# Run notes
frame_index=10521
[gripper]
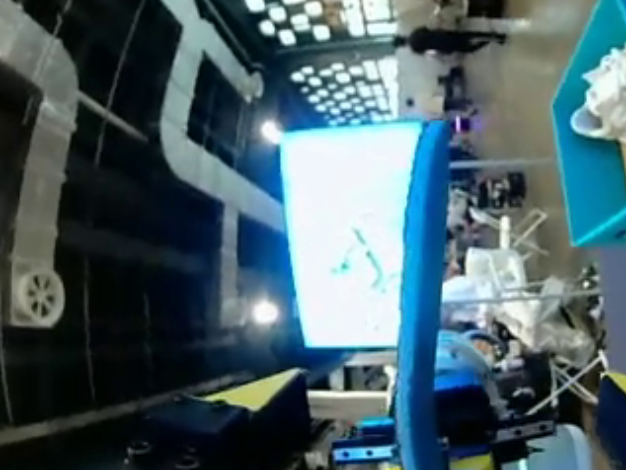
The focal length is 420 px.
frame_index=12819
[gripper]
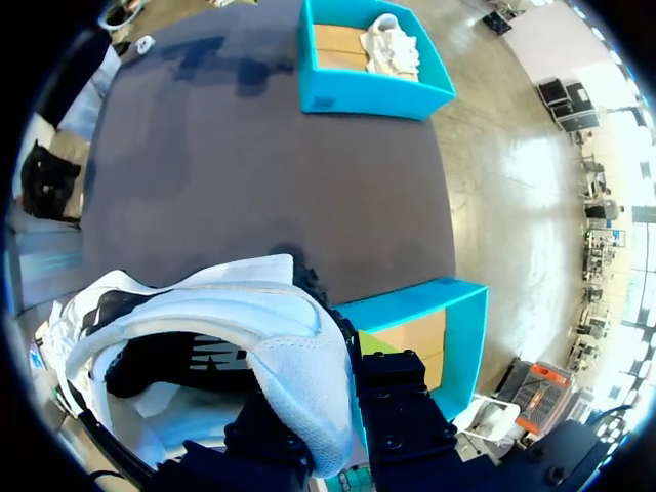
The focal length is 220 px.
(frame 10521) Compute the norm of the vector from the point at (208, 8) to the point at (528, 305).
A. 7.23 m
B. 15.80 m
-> A
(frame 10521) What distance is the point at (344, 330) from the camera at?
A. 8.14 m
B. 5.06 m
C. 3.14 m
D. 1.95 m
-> D
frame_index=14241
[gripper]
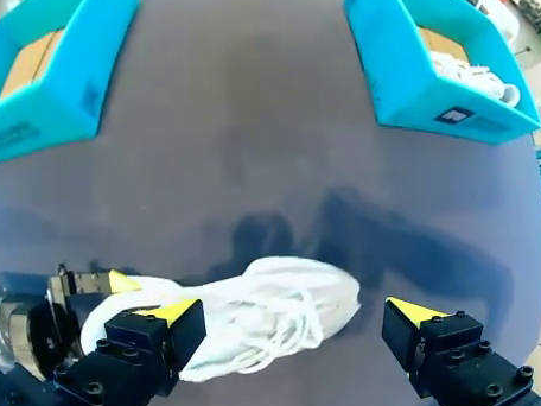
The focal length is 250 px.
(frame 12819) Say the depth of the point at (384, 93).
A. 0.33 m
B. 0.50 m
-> A
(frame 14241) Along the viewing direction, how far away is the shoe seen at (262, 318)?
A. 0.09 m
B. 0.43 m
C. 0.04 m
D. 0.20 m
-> D
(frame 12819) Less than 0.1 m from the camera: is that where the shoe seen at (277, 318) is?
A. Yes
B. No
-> A
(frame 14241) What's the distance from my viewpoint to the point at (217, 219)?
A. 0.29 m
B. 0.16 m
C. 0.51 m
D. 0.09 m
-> A
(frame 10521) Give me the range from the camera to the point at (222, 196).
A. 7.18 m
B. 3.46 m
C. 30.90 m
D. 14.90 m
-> A
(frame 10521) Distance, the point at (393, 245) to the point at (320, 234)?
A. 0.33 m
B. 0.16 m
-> A
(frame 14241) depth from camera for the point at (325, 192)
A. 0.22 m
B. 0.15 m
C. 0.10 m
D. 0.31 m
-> D
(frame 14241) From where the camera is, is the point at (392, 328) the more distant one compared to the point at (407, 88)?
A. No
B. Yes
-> A
